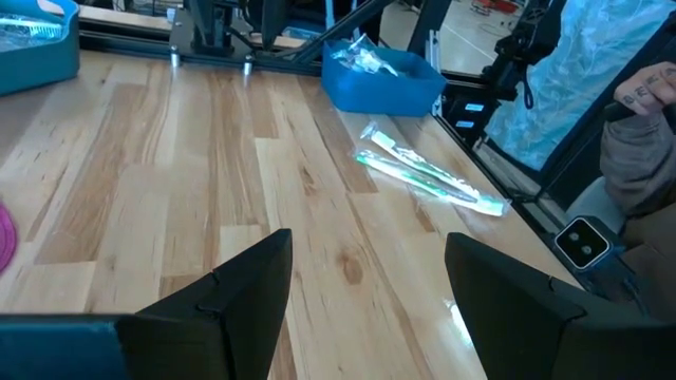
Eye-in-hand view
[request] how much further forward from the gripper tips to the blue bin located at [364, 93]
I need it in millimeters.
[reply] 440
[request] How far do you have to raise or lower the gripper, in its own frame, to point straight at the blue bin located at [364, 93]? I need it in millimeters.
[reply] up by 20
